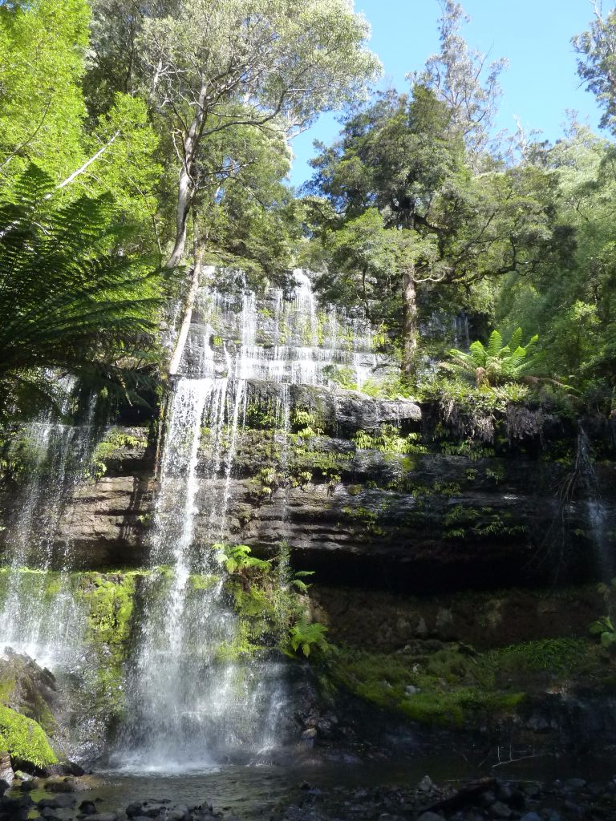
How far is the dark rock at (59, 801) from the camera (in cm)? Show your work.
Endpoints: (37, 803), (76, 801)
Real size ≈ 33.1 cm
Apparent size = sqrt((76 - 37)^2 + (803 - 801)^2) = 39 px
Focal length ≈ 570 px
Distance from the camera = focal length * real size / apparent size = 570 * 33.1 / 39 = 483.8 cm
